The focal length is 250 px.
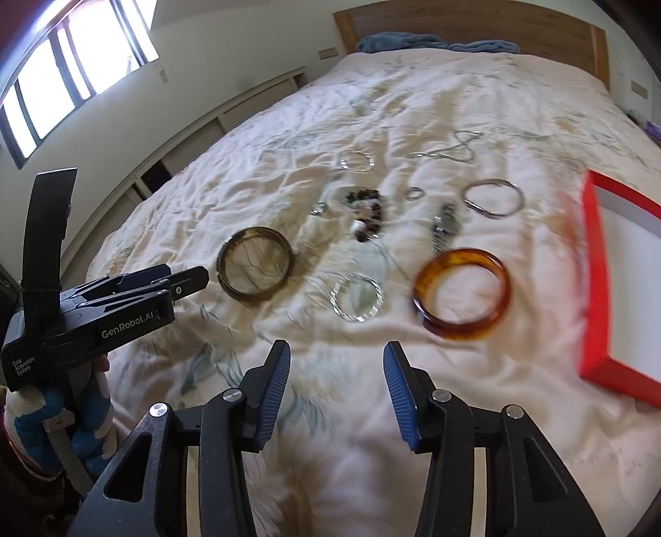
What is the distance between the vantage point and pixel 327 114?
462 millimetres

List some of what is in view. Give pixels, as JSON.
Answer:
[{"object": "chain necklace", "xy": [446, 152]}, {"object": "thin silver bangle", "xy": [471, 203]}, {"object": "amber bangle", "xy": [462, 326]}, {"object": "red box", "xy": [593, 289]}, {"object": "olive bangle", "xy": [247, 295]}, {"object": "beaded bracelet", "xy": [366, 210]}]

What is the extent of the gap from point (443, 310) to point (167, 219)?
488 mm

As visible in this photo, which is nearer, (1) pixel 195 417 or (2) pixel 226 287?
(1) pixel 195 417

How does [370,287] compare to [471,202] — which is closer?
[370,287]

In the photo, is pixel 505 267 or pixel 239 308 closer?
pixel 505 267

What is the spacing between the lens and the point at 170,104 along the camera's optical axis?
909 mm

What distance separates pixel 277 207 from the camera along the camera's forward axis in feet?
0.884

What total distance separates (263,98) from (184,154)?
725 millimetres

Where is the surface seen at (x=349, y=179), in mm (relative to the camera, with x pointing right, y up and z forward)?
(14, 121, 285)

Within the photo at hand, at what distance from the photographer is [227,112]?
1245 millimetres

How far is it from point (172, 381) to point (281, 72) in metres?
2.126

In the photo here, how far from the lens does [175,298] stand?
0.154 m

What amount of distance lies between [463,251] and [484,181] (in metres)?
0.127

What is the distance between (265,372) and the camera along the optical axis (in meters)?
0.090

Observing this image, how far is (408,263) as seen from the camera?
20.1cm

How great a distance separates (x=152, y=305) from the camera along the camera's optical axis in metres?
0.111

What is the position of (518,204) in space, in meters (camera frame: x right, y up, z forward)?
(0.183, 0.078, 0.201)
